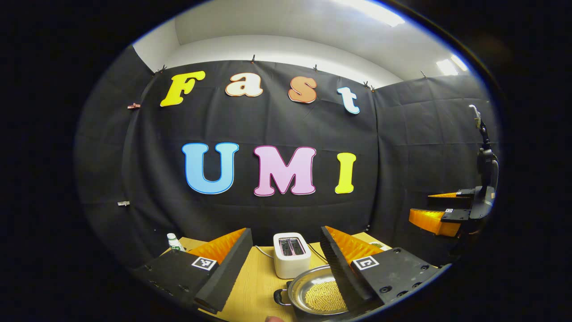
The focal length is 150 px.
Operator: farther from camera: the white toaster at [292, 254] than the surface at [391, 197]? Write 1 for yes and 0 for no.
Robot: 0
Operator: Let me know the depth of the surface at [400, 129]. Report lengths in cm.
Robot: 77.9 cm.
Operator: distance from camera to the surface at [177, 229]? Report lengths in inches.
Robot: It's 23.3 in away.
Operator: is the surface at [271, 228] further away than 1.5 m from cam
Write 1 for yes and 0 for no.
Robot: 0
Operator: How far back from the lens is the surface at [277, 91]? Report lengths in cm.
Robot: That's 72.6 cm.
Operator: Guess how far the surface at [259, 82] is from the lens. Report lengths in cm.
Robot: 69.5 cm, roughly.
